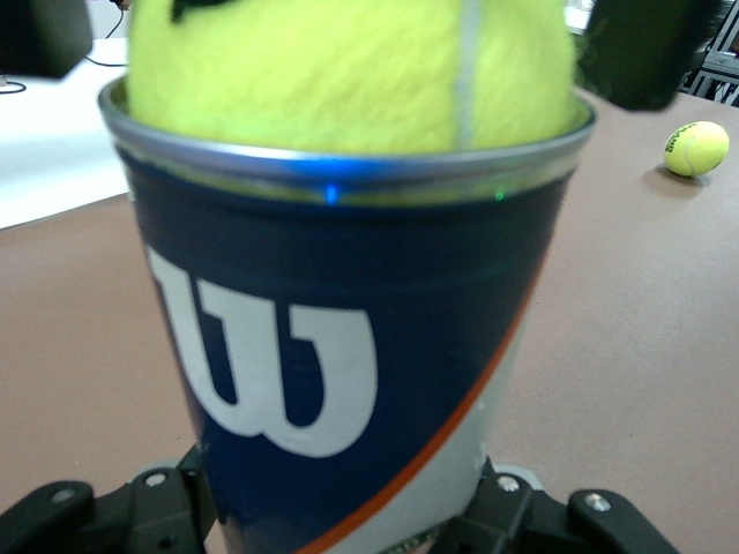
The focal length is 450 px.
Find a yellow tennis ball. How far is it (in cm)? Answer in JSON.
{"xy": [696, 147], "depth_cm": 56.0}
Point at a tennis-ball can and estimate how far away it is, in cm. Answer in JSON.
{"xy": [344, 294], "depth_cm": 6.2}
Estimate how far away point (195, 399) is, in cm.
8.4
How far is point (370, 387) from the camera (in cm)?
7.0
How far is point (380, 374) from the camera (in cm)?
6.9
